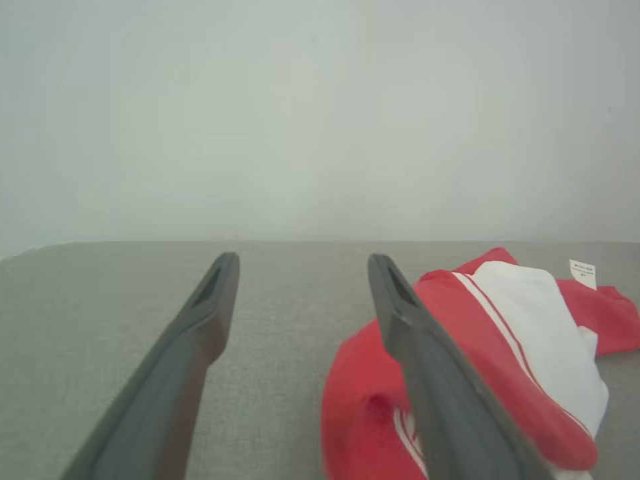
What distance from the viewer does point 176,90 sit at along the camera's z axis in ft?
1.558

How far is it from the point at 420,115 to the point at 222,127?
1.090 ft

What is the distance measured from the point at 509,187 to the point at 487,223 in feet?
0.261

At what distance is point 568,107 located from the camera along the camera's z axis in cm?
61.6

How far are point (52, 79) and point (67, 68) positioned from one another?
29 mm

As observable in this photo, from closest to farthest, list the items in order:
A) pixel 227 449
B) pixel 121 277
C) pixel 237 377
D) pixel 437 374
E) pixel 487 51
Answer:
pixel 437 374 → pixel 227 449 → pixel 237 377 → pixel 121 277 → pixel 487 51

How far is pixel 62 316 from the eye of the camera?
0.258 meters

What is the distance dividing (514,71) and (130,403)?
70.1 cm

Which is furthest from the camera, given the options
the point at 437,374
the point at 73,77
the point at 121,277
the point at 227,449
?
the point at 73,77

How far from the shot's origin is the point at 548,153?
647mm

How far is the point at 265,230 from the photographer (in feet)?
1.970

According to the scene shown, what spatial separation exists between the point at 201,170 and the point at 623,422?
572 mm

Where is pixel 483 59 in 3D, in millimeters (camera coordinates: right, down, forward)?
(264, -294, 550)

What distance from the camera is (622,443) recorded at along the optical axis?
0.710ft

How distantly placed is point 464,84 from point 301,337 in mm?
518

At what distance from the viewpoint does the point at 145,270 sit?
1.091 feet

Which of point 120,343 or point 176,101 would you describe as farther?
point 176,101

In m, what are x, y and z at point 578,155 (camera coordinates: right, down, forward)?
(0.504, -0.166, 0.662)

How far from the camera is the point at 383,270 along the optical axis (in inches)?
4.00

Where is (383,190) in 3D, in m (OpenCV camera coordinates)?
(0.116, -0.092, 0.614)

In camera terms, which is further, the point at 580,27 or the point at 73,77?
the point at 580,27

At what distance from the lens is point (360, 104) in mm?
540

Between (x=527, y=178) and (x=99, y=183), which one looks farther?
(x=527, y=178)
